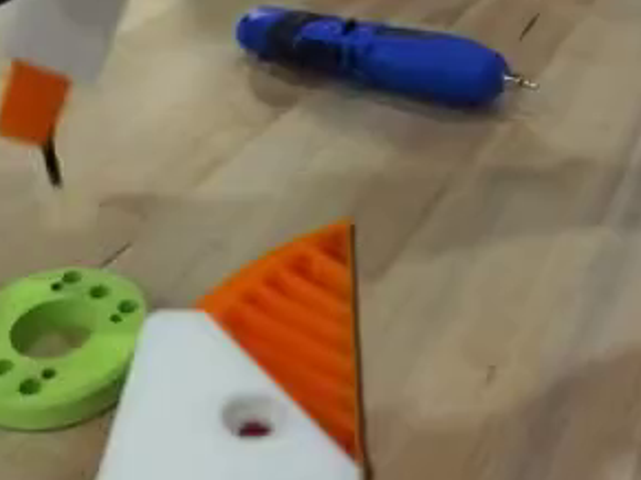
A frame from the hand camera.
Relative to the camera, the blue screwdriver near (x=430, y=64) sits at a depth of 21.6 in.
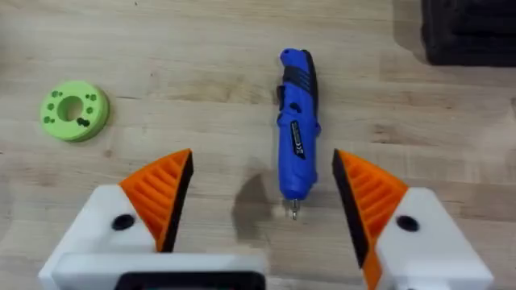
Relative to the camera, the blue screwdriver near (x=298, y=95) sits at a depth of 15.2 in.
